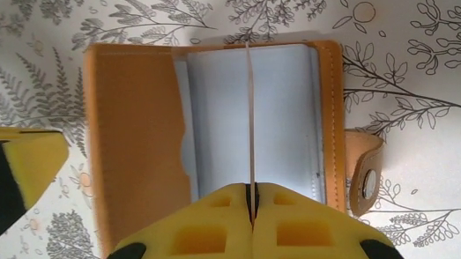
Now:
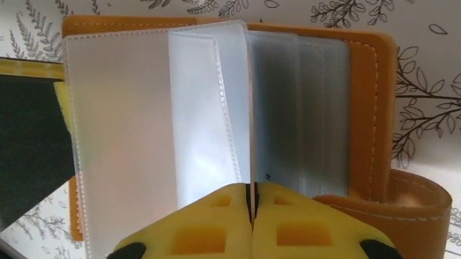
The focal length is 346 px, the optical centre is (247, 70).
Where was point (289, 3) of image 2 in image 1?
[208, 39]
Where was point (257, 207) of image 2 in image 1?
on the gripper
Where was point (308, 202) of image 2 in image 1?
on the gripper
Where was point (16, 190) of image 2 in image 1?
moved
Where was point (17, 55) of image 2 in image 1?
out of view
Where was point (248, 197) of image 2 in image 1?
on the gripper
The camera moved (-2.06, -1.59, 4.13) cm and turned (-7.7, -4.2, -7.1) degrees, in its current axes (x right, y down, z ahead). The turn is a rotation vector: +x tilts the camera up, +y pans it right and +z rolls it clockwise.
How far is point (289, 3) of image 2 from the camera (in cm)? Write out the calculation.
In image 1: (208, 39)
Lens distortion: small
Corrected for the turn = (208, 39) rotated by (7.7, 4.2, 7.1) degrees = (240, -11)
Shift in x = 240 - 289 = -49 px
Pixels from centre = 240 - 247 = -7 px
Depth = (focal length · move right - pixels from centre · move ahead) / shift = (346 · (-2.06) - (-7) · 4.13) / (-49) = (-712.76 - (-28.91)) / (-49) = -683.85 / (-49) = 14.0 cm
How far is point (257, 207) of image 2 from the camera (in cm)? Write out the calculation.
In image 1: it moves with the camera, so can't triangulate
Depth by eye ≈ 7.6 cm
